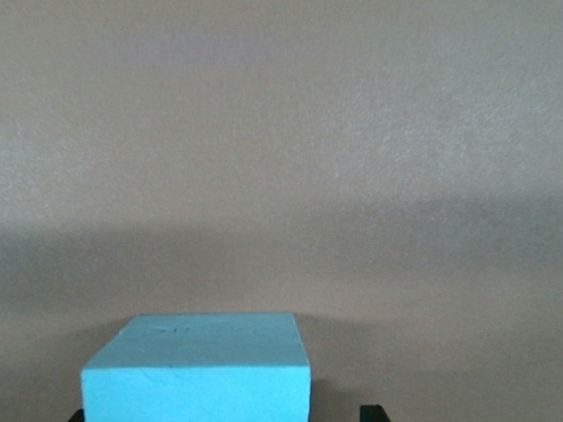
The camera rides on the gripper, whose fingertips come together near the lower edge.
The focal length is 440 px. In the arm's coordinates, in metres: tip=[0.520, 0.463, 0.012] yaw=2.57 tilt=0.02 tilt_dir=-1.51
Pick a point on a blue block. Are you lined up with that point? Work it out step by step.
Blue block: pixel (196, 398)
Going straight down, the gripper lands at: (232, 412)
Gap right in the picture ≈ -0.006 m
Gap up in the picture ≈ 0.027 m
Picture right, in the arm's axes = (cos(yaw), sin(yaw)) = (cos(2.57), sin(2.57)) = (-0.841, 0.541)
Picture up, in the arm's axes = (-sin(yaw), cos(yaw)) = (-0.541, -0.841)
Move = gap right * picture right + gap up * picture up = -0.006 * (-0.841, 0.541) + 0.027 * (-0.541, -0.841) = (-0.010, -0.026) m
Goal = tip + move = (0.520, 0.463) + (-0.010, -0.026) = (0.510, 0.437) m
Length of the move = sqrt((-0.010)^2 + (-0.026)^2) = 0.028 m
Lined up (within 0.02 m)? 0.028 >= 0.02, so no
